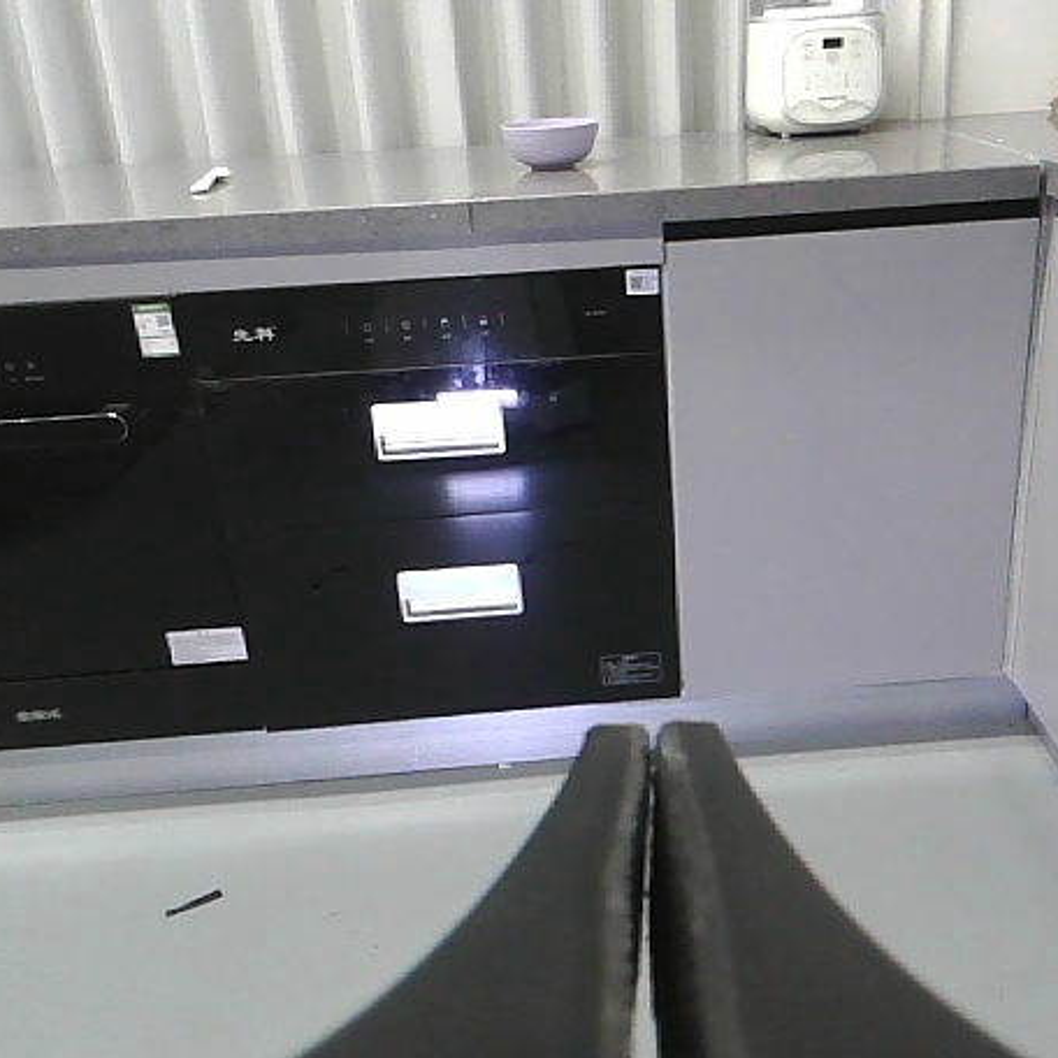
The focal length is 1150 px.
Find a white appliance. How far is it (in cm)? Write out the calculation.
Pixel: (813, 52)
Endpoints: (748, 68), (880, 68)
Size in the image = 880 - 748 = 132 px
True size ≈ 19.8 cm
Depth = focal length × true size / size in the image = 1150 × 19.8 / 132 = 172.5 cm
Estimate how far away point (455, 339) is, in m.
1.419
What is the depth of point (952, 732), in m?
1.716
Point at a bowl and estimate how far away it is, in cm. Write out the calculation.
Pixel: (546, 140)
Endpoints: (506, 143), (592, 143)
Size in the image = 592 - 506 = 86 px
True size ≈ 11.3 cm
Depth = focal length × true size / size in the image = 1150 × 11.3 / 86 = 151.1 cm
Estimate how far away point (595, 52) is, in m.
1.876
